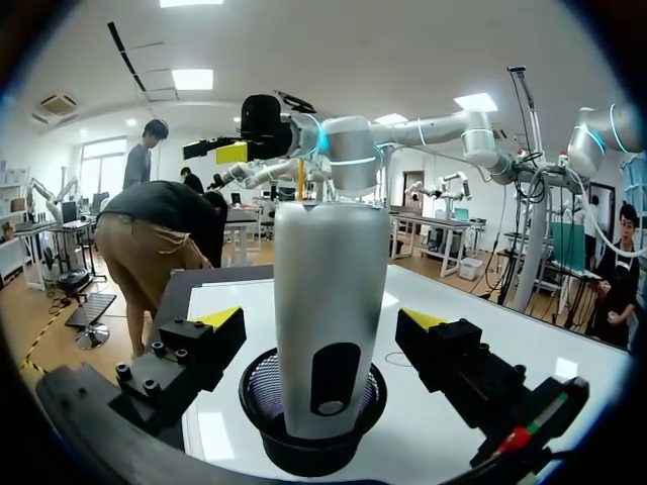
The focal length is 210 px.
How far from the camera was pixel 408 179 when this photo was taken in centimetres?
592.7

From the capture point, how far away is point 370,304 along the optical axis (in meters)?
0.08

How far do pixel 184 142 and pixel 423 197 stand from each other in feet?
21.57

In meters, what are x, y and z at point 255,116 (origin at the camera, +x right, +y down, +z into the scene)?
(-0.109, -0.192, 0.290)

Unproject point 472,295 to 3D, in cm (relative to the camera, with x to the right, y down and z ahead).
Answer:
(36.5, 14.4, 41.7)

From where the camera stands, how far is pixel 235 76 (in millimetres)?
2106

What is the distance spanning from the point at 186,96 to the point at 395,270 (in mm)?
3814

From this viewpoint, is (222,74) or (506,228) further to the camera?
(506,228)

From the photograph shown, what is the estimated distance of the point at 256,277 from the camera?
50.2 cm

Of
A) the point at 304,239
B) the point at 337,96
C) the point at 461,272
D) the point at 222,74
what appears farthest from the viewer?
the point at 337,96

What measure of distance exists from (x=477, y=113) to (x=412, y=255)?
3653 mm

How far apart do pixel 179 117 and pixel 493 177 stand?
470.7 cm

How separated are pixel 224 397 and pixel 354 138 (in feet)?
1.49

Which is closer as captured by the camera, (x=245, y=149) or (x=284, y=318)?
(x=284, y=318)

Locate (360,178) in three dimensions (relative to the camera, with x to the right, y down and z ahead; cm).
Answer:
(7.6, -12.0, 42.4)

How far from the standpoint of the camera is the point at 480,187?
4.12 metres

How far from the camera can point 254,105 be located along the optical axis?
0.931ft

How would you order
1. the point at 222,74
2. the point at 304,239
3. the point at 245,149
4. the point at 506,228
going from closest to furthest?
the point at 304,239, the point at 245,149, the point at 222,74, the point at 506,228

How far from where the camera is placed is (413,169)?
5.82 metres

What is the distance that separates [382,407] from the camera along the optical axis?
0.283ft

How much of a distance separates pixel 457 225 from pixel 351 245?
10.666 ft

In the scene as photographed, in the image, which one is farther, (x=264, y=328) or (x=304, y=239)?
(x=264, y=328)

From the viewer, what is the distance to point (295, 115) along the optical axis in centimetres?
38.0
